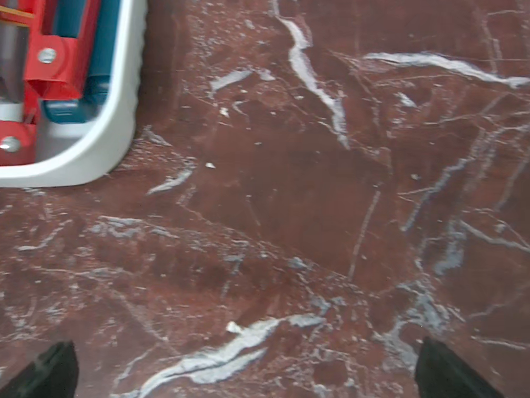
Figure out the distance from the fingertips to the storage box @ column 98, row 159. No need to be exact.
15 cm.
